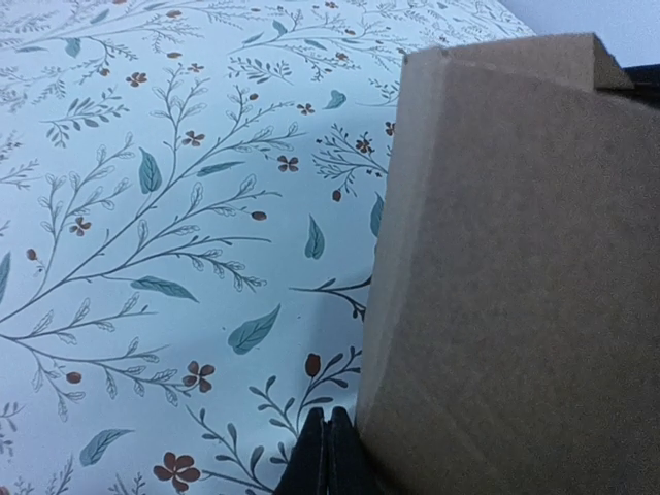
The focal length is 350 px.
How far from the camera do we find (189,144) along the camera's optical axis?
0.657ft

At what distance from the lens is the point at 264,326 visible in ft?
0.541

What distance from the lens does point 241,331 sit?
16.1 centimetres

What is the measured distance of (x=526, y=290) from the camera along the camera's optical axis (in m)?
0.047

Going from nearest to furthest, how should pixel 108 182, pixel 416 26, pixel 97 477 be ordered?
pixel 97 477 < pixel 108 182 < pixel 416 26

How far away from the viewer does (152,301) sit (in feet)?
0.508

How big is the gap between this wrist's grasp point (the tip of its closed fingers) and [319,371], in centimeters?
7.0

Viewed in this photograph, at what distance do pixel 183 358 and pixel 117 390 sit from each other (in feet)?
0.119

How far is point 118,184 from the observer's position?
176 mm

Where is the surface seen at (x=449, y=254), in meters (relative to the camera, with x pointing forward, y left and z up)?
(0.058, -0.021, -0.002)

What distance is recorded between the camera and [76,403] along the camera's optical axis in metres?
0.122

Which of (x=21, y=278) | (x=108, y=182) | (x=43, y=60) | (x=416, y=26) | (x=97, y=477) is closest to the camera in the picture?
(x=97, y=477)

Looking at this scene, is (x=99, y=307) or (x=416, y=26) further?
(x=416, y=26)

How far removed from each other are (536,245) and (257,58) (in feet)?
0.889

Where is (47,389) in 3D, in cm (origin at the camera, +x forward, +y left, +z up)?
(12.0, 13.2, -6.9)

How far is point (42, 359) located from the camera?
12.5 cm

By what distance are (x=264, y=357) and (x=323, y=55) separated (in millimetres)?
250

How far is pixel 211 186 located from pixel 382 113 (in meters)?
0.145

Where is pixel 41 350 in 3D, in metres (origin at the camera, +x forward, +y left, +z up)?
(0.126, 0.139, -0.052)

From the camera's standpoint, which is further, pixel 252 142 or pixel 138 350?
pixel 252 142

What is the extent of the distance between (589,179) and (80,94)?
284 mm

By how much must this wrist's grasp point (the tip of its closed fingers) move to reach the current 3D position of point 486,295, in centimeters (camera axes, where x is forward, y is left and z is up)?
(-4.0, -2.5, 4.4)

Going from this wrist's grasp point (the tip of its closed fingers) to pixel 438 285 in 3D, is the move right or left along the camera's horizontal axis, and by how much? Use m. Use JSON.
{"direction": "right", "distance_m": 0.020}

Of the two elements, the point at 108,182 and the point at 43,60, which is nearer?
the point at 108,182

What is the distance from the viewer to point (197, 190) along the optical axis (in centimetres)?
18.8

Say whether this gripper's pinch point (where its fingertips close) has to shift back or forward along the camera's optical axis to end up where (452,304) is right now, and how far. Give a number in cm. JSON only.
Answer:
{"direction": "back", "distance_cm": 3.5}

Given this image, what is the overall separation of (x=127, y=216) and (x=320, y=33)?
9.67 inches
